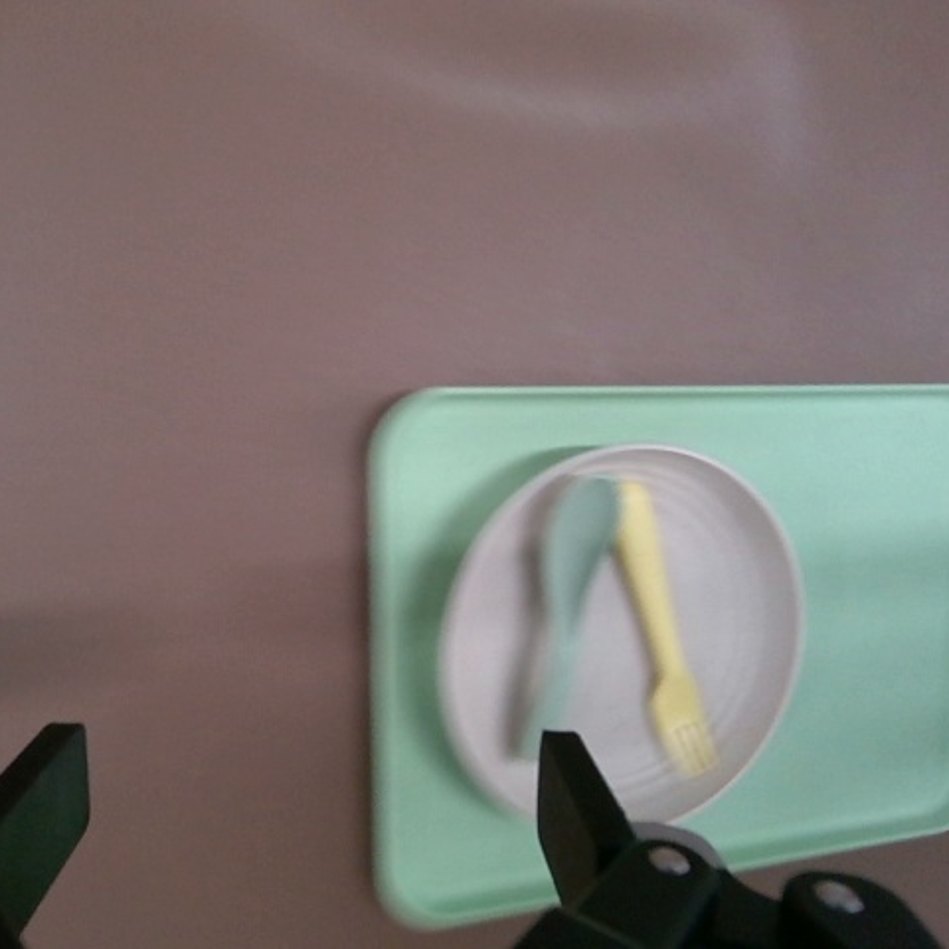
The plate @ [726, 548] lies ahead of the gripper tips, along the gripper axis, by 0.237 meters.
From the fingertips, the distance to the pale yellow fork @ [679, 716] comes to 0.293 meters.
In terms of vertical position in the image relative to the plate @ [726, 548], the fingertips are further down.
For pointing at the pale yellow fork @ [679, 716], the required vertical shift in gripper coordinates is down.
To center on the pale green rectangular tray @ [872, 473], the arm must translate right.
